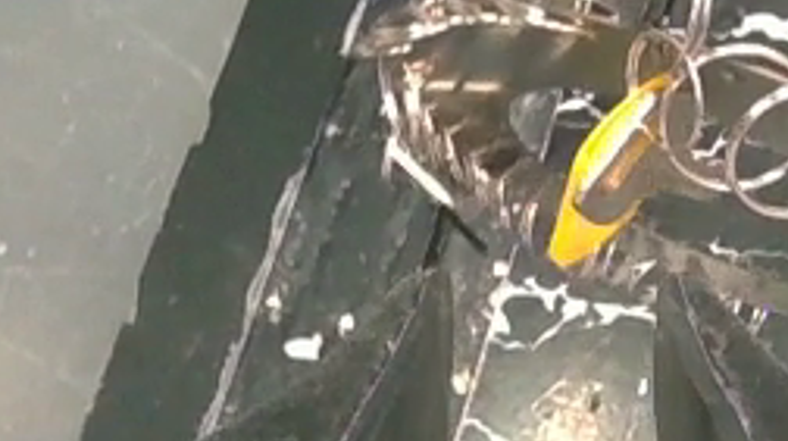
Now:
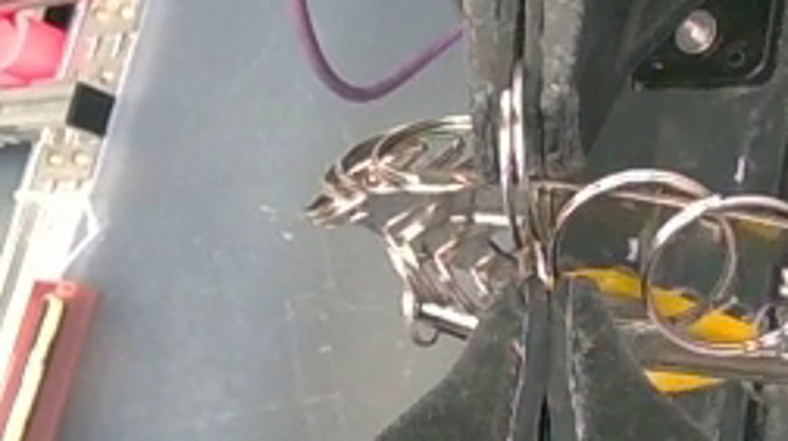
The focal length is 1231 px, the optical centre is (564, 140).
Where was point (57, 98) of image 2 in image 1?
out of view
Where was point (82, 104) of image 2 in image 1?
out of view
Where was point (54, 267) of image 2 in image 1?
out of view
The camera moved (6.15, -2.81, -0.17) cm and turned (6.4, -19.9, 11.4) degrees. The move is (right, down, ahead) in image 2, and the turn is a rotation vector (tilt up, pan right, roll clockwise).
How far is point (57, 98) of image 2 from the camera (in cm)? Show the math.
In image 1: out of view, so can't triangulate
Depth ≈ 82.8 cm
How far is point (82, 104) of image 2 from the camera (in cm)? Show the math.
In image 1: out of view, so can't triangulate
Depth ≈ 81.7 cm
